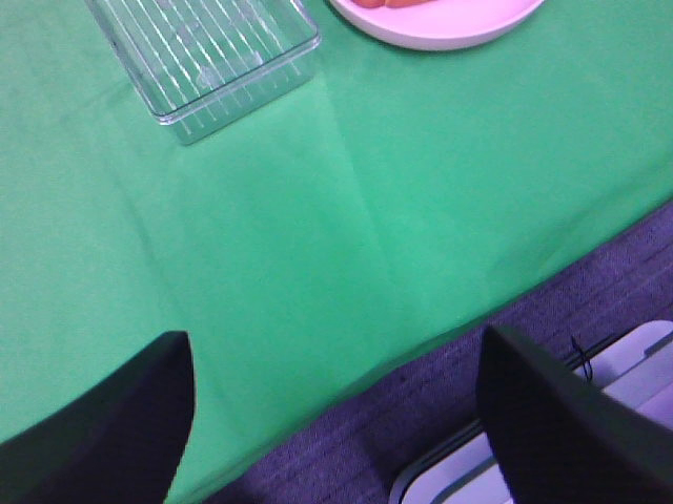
quick q: the spot at (22, 379) under 0.78 meters from the cam? Reply YES or NO.
=> YES.
Q: distance between the spot at (619, 279) and the spot at (170, 106)? (in m) A rough figure will do. Digits only.
=> 1.02
Work out how far the spot at (551, 88) is from the spot at (22, 379). (in m) A rough figure will do. Digits only.
=> 0.44
In three-dimensional space, how far apart are the spot at (525, 208) and the spot at (354, 342)? (in m) A rough figure will do. Digits only.
=> 0.16
Along the viewing direction, how far away is the spot at (525, 208)? (in m) A rough figure will do. Digits only.
=> 0.38
Distance of the spot at (170, 106) from the lens? (in m) A rough figure will do. Digits only.
=> 0.41
What's the camera depth reading for the spot at (354, 342)? (in m) A rough figure will do. Digits only.
=> 0.35
From this vantage point, how far off is the spot at (323, 313)? (in m) A rough figure will do. Digits only.
=> 0.36
